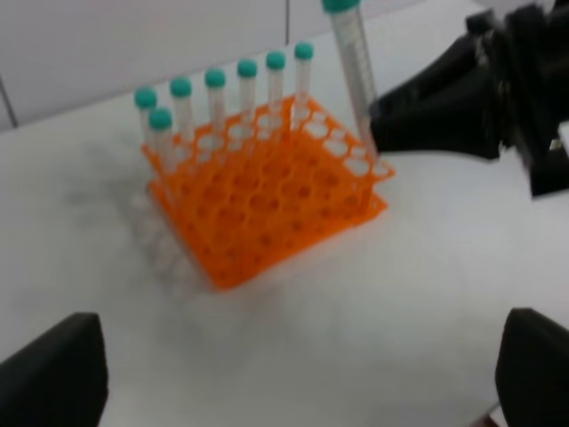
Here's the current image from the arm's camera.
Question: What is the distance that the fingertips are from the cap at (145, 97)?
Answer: I'd put it at 406 mm.

